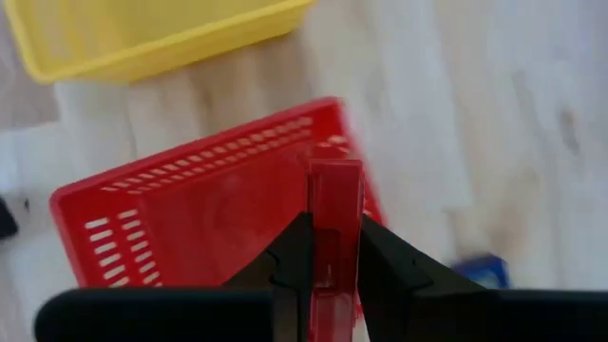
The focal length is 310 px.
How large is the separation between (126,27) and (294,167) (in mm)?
140

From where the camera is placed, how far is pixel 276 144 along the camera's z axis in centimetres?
19.0

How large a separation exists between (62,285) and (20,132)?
102 mm

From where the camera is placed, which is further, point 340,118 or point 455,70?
point 455,70

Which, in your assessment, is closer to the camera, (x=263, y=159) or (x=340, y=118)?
(x=340, y=118)

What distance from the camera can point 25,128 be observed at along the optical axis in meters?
0.196

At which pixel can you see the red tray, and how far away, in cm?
(190, 218), 20.1 cm

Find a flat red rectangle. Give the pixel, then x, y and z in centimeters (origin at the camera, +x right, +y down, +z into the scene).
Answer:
[333, 214], at (0.9, 1.2, 8.9)

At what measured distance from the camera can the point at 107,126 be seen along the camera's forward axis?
198mm

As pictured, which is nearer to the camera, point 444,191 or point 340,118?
point 340,118

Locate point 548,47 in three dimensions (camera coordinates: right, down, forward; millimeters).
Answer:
(170, -87, 212)

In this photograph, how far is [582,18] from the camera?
0.213 meters

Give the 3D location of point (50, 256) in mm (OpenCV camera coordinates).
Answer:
(-164, 53, 198)

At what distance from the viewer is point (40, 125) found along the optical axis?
7.73 inches

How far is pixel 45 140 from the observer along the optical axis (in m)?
0.197

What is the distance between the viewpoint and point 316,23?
204 millimetres

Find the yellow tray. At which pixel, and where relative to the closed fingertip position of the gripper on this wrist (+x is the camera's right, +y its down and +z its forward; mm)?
(142, 34), offset (-114, -108, 88)

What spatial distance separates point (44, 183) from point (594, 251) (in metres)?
0.376

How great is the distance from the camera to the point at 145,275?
18.2cm

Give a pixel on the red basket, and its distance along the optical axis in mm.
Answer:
[210,228], 201 mm

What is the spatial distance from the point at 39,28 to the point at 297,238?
0.530 ft
